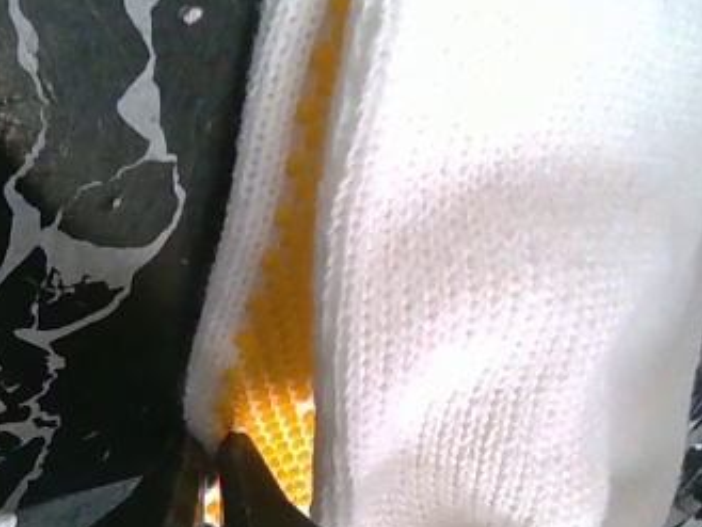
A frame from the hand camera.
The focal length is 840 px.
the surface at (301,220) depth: 12 cm
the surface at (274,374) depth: 13 cm
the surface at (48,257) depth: 10 cm
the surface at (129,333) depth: 12 cm
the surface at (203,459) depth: 13 cm
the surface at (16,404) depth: 11 cm
